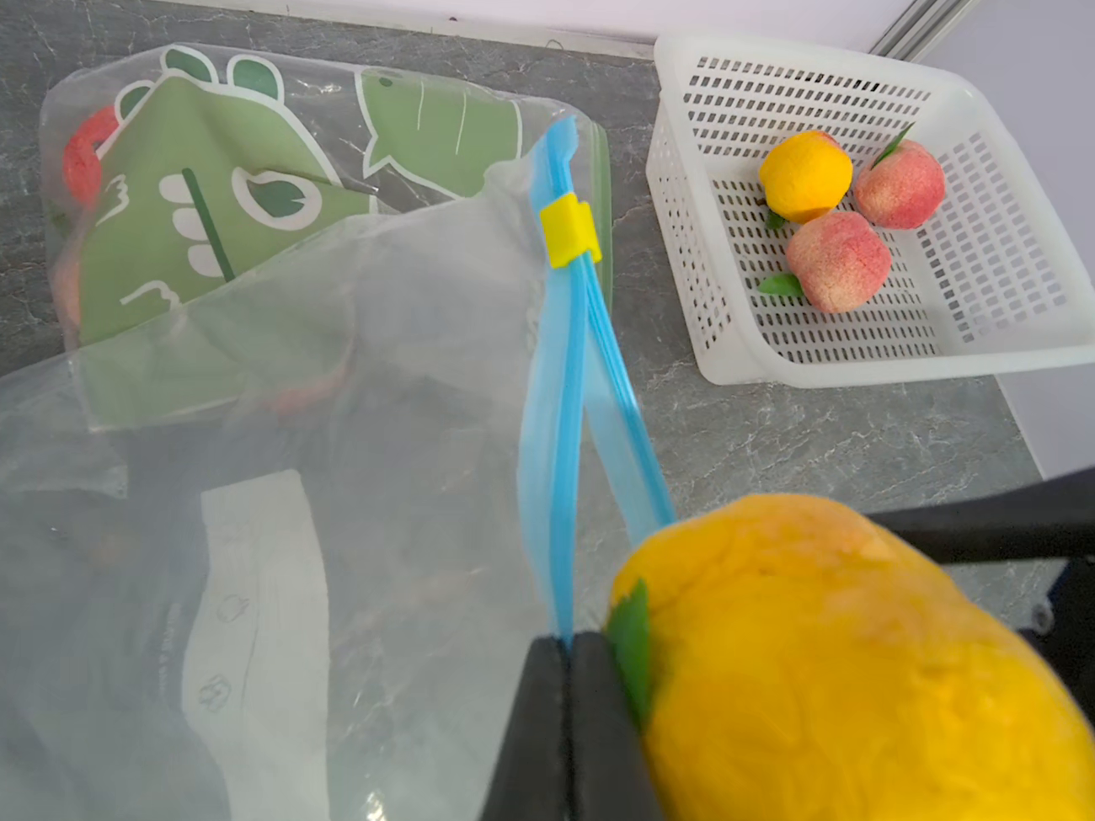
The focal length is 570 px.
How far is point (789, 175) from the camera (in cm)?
47.3
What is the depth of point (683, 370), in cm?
42.9
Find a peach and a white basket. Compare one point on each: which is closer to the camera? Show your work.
Peach: at (841, 260), depth ≈ 43.0 cm
White basket: at (986, 302), depth ≈ 49.5 cm
Depths: 43.0 < 49.5
Answer: peach
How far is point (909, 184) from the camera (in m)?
0.496
